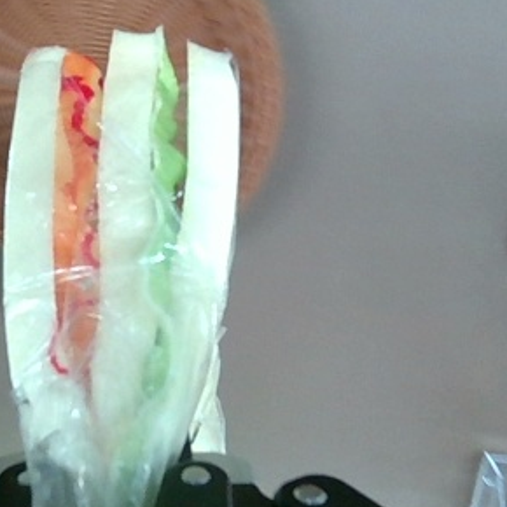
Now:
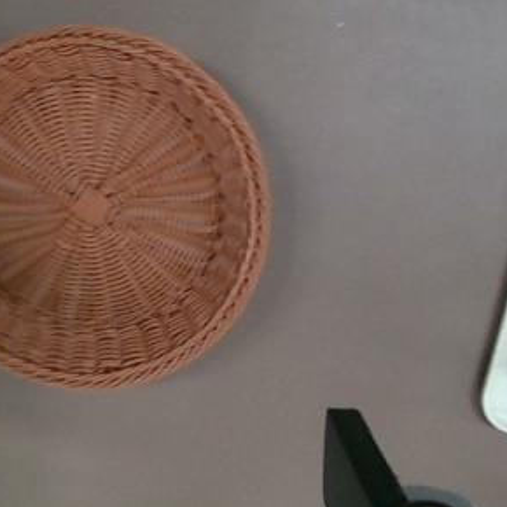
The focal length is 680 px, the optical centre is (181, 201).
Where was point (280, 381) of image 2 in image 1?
[309, 251]
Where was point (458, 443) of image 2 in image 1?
[499, 296]
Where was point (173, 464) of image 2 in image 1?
hidden
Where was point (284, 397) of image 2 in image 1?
[314, 266]
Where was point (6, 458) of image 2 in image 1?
hidden
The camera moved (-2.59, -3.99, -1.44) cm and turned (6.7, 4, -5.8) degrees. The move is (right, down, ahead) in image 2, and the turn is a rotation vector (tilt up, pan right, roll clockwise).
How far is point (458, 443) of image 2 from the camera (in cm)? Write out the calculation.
Match in image 1: (499, 296)
Lens distortion: small
Corrected for the turn = (499, 296) rotated by (-6.7, -4, 5.8) degrees = (435, 404)
Parallax in y = 404 − 443 = -39 px
Pixels from centre = 404 − 201 = 203 px
Depth = (focal length × move down − pixels from centre × move ahead) ÷ parallax = (680 × (-3.99) − 203 × (-1.44)) ÷ (-39) = (-2713.2 − (-292.32)) ÷ (-39) = -2420.88 ÷ (-39) = 62.1 cm
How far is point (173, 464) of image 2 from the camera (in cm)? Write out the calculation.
Match in image 1: hidden, so can't triangulate
Estimated depth ≈ 63.2 cm
